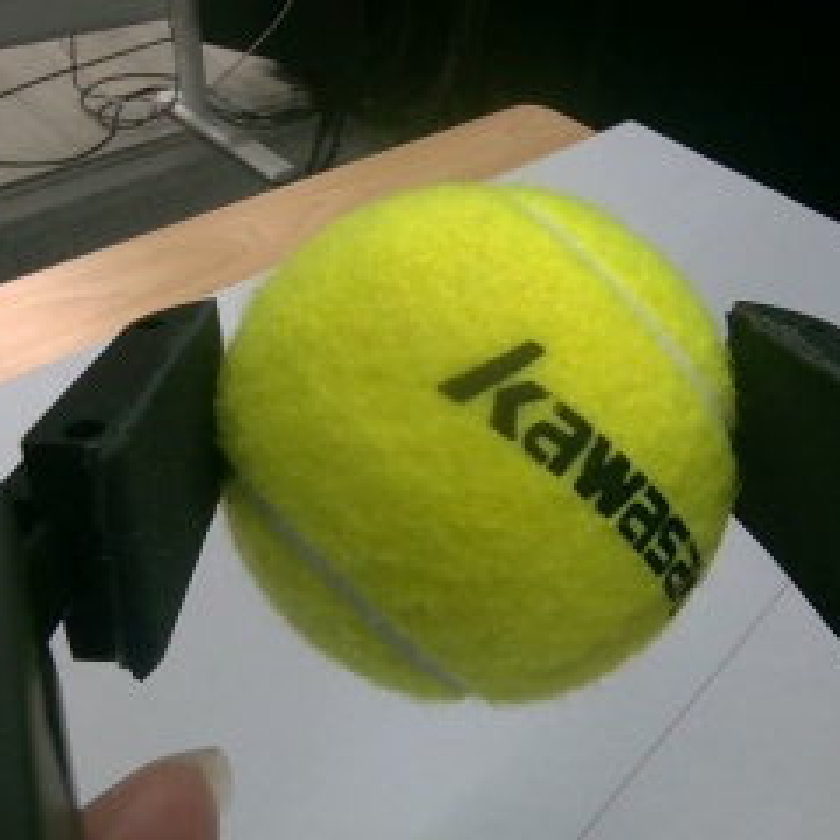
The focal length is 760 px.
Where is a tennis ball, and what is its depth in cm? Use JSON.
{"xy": [477, 379], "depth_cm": 6.7}
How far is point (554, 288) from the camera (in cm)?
7.1
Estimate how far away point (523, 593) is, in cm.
6.9
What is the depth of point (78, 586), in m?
0.075
